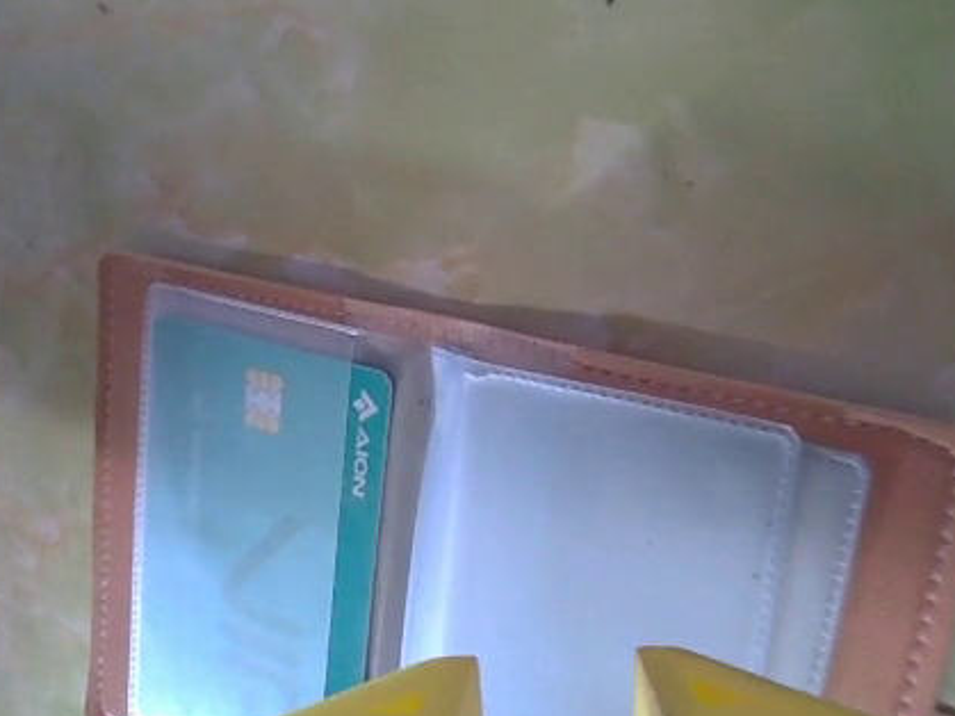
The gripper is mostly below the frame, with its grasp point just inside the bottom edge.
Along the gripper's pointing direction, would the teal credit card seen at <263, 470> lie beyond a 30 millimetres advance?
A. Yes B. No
A
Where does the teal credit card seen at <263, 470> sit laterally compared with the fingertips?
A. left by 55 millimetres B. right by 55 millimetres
A
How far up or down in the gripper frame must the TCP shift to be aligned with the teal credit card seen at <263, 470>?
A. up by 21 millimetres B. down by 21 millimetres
B
